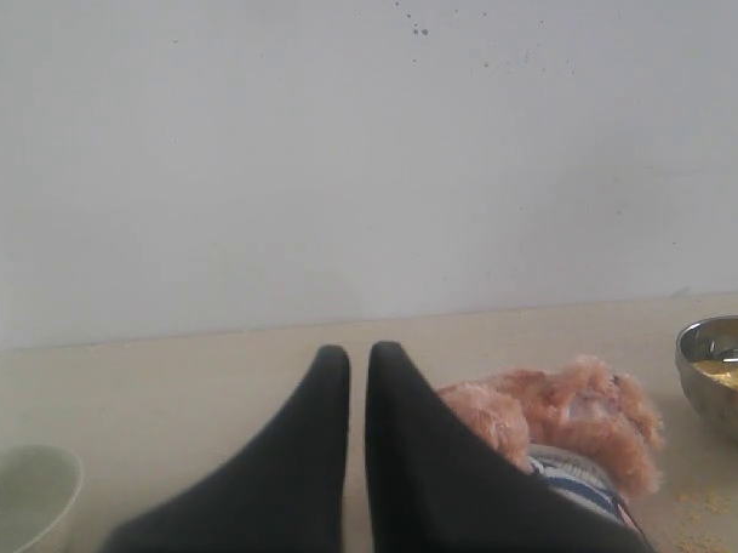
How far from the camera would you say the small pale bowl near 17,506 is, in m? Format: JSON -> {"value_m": 0.409}
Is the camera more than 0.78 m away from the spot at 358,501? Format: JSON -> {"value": false}
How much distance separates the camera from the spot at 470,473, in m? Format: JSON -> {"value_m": 0.076}
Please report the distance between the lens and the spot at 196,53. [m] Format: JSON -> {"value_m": 0.579}
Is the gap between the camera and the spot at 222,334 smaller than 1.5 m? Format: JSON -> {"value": true}
